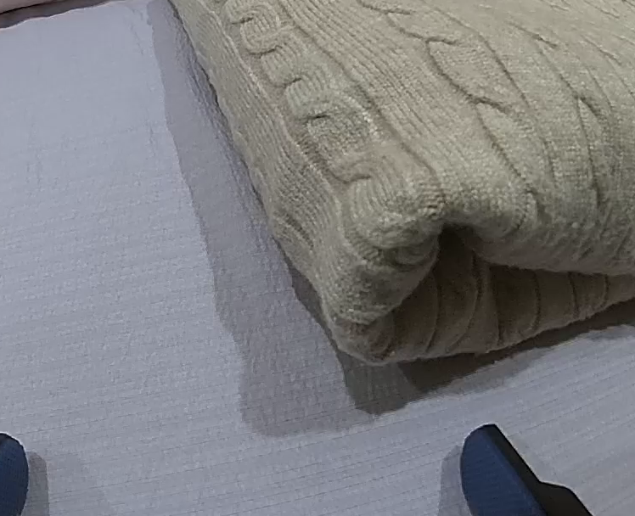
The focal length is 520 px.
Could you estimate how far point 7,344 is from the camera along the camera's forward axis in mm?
120

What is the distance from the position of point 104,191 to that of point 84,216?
0.012 metres

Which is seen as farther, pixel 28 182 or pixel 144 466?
pixel 28 182

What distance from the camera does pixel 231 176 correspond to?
169 millimetres

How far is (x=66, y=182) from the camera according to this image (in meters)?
0.159

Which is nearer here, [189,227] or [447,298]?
[447,298]

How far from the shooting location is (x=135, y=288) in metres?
0.138

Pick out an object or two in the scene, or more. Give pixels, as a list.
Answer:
- beige cable-knit sweater [486,126]

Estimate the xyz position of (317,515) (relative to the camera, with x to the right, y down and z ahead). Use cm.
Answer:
(0.1, 5.7, 10.8)

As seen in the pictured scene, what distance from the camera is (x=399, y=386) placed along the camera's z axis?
0.131 meters

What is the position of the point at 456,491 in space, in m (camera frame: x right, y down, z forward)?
(0.035, 0.055, 0.116)

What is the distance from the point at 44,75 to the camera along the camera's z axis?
196 mm

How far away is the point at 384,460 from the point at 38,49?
226 millimetres

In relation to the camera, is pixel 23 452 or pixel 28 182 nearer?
pixel 23 452

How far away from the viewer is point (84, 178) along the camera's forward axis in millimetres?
161

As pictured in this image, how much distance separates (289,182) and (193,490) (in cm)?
7.1

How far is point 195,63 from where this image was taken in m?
0.208

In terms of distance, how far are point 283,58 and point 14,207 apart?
0.324 feet
